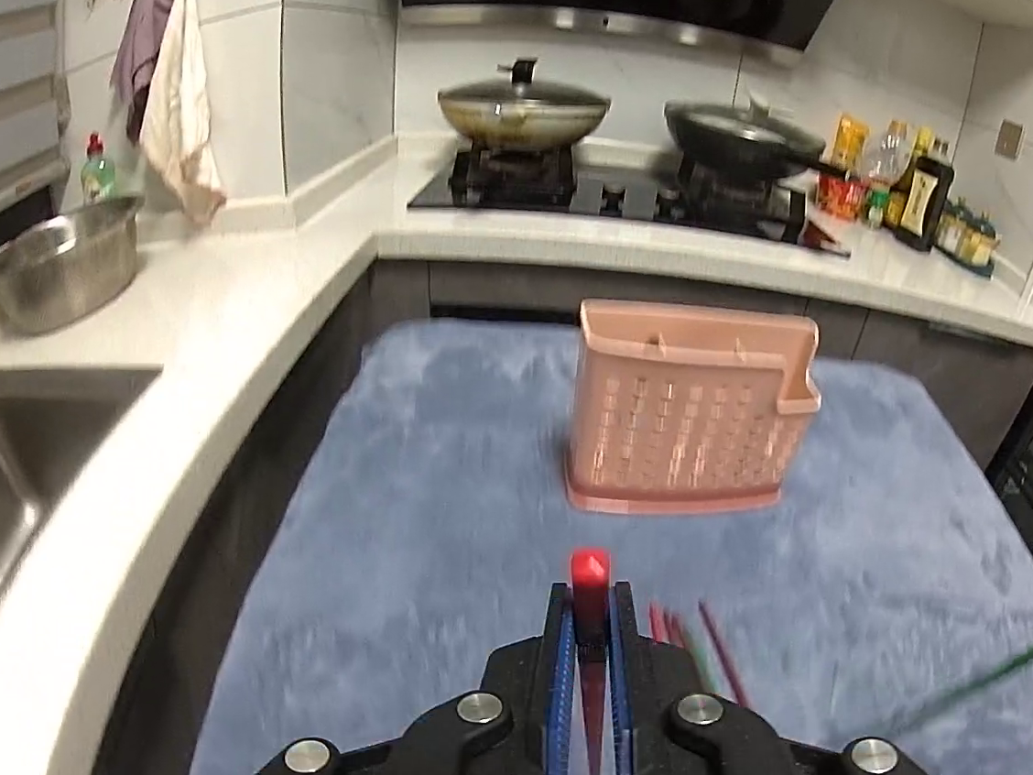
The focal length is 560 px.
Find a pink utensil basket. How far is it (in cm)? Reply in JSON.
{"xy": [692, 405], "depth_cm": 38.3}
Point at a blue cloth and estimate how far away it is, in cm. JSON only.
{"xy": [429, 533], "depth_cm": 40.6}
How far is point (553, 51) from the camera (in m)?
1.03
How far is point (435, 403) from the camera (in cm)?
52.1
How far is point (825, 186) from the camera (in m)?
1.10
